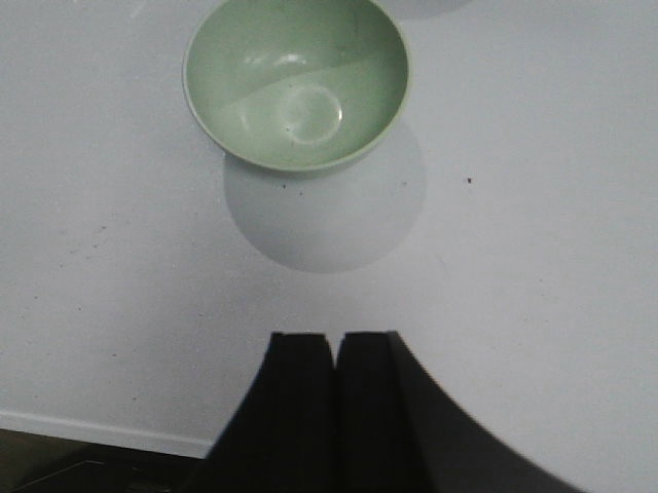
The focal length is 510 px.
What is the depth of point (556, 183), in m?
0.343
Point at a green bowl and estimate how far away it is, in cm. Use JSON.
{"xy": [295, 82], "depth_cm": 36.7}
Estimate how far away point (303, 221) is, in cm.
33.5
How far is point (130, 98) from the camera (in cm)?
35.8
